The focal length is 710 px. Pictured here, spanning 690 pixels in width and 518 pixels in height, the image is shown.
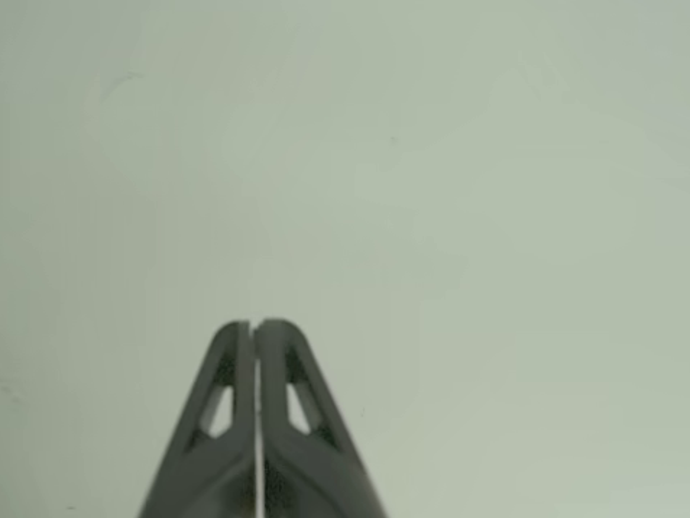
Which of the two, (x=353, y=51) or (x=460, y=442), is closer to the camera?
(x=353, y=51)

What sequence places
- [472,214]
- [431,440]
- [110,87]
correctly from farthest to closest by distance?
[431,440]
[472,214]
[110,87]

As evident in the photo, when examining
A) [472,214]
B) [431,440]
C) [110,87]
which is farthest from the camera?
[431,440]

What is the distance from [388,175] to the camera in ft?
2.193

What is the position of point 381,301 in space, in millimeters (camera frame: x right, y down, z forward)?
(35, 44, 736)

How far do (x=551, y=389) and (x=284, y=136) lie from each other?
16.42 inches

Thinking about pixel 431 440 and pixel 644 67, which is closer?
pixel 644 67

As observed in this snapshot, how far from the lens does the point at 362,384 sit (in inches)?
30.90

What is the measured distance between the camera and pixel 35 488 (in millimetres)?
828

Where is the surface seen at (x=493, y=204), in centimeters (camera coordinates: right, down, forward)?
(13.8, -5.1, 69.3)

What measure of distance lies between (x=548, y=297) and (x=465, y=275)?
0.302ft

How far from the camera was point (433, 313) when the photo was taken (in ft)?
2.458

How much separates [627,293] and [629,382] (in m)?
0.120

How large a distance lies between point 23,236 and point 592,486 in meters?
0.721

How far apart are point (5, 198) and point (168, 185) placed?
15.9cm

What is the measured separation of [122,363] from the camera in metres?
0.744

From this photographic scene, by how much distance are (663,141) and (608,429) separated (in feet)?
1.134

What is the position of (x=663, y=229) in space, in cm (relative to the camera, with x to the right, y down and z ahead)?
(30.2, -2.8, 72.4)

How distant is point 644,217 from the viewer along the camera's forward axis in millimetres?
718

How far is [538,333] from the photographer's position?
0.772 meters

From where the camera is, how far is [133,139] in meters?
0.624

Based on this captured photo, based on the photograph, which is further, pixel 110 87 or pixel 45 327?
pixel 45 327

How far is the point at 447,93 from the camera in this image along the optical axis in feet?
2.086
